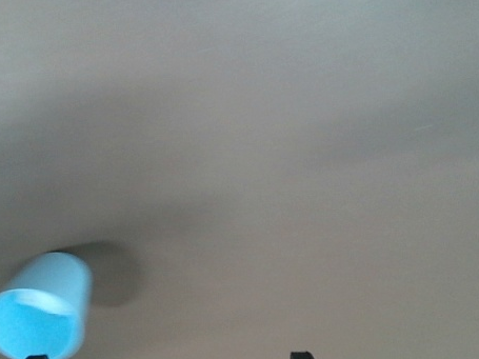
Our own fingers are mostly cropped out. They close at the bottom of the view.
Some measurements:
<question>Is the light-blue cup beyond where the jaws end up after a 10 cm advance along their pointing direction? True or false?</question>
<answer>True</answer>
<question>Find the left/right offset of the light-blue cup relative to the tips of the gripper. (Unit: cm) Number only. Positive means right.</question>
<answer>-12.2</answer>
